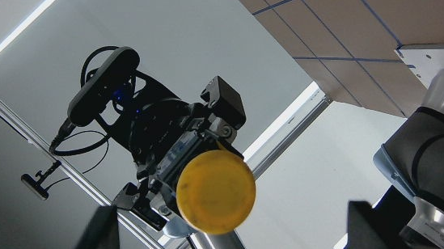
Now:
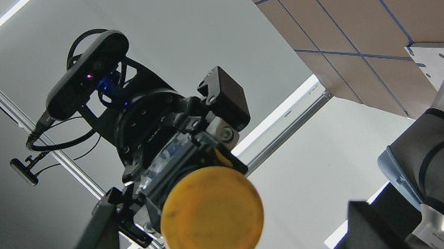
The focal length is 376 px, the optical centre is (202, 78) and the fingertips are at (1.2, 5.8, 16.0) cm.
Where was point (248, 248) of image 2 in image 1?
[244, 213]
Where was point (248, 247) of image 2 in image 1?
[244, 212]
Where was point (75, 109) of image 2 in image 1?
[93, 117]
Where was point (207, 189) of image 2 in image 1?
[211, 166]
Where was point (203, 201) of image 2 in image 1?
[208, 176]
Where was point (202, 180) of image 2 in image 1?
[207, 160]
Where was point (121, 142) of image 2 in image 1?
[135, 144]
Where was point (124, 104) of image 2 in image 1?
[135, 112]
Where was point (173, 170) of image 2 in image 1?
[182, 159]
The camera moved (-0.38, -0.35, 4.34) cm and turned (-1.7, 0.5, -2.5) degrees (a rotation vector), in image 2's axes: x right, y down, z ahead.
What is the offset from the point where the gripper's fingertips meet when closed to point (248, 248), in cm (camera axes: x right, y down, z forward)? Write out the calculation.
Match in image 1: (244, 213)
Lens distortion: small
Corrected for the turn = (244, 213) rotated by (1.7, -0.5, 2.5) degrees = (235, 202)
Shift in y = 202 - 248 = -46 px
Pixels from centre = 202 - 78 = 124 px
Depth = (focal length * move down - pixels from centre * move ahead) / shift = (376 * (-0.35) - 124 * 4.34) / (-46) = (-131.6 - 538.16) / (-46) = -669.76 / (-46) = 14.6 cm
Right of the camera = (x - centre x) * depth / focal length = (248 - 202) * 14.6 / 376 = 1.8 cm
Down from the camera = (y - centre y) * depth / focal length = (248 - 78) * 14.6 / 376 = 6.6 cm
Offset = (right, down, depth) - fingertips = (1.8, 6.6, 14.6) - (1.2, 5.8, 16.0) = (0.6, 0.8, -1.4) cm
Would closing now pinch that exact spot? yes
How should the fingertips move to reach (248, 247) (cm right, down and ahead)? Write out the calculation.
Match in image 1: (244, 212)
Lens distortion: small
Corrected for the turn = (244, 212) rotated by (1.7, -0.5, 2.5) degrees = (235, 201)
Shift in y = 201 - 247 = -46 px
Pixels from centre = 201 - 78 = 123 px
Depth = (focal length * move down - pixels from centre * move ahead) / shift = (376 * (-0.35) - 123 * 4.34) / (-46) = (-131.6 - 533.82) / (-46) = -665.42 / (-46) = 14.5 cm
Right of the camera = (x - centre x) * depth / focal length = (248 - 202) * 14.5 / 376 = 1.8 cm
Down from the camera = (y - centre y) * depth / focal length = (247 - 78) * 14.5 / 376 = 6.5 cm
Offset = (right, down, depth) - fingertips = (1.8, 6.5, 14.5) - (1.2, 5.8, 16.0) = (0.6, 0.7, -1.5) cm
Would closing now pinch that exact spot? yes
